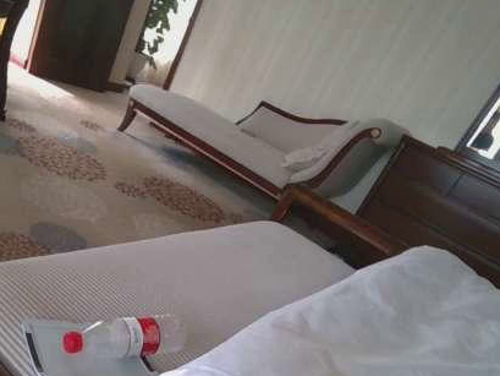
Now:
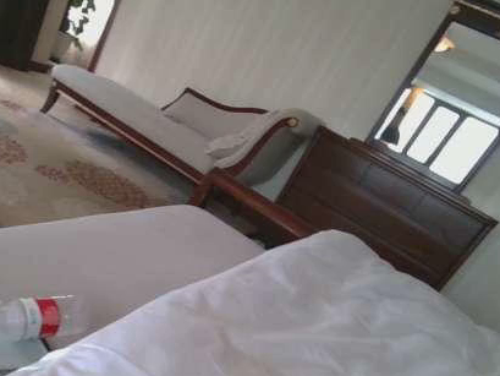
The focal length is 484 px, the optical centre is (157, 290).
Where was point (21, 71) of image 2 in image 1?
[99, 92]
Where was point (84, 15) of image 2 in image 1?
[159, 35]
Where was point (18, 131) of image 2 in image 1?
[98, 150]
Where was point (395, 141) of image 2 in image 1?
[487, 147]
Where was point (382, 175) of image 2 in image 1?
[474, 185]
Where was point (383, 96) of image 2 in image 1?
[475, 102]
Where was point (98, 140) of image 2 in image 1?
[174, 156]
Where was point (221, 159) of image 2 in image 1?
[299, 172]
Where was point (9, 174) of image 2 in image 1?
[91, 192]
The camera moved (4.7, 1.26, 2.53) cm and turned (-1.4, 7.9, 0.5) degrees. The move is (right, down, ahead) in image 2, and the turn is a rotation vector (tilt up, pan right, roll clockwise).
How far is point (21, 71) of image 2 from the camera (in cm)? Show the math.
Match in image 1: (99, 92)
Lens distortion: small
Corrected for the turn = (99, 92) rotated by (1.4, -7.9, -0.5) degrees = (27, 73)
Disparity in x = 27 - 21 = 6 px, too small to triangulate
Depth by eye: about 450.5 cm
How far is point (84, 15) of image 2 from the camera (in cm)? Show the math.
Match in image 1: (159, 35)
Lens distortion: small
Corrected for the turn = (159, 35) rotated by (1.4, -7.9, -0.5) degrees = (89, 17)
Disparity in x = 89 - 84 = 5 px, too small to triangulate
Depth by eye: about 488.1 cm
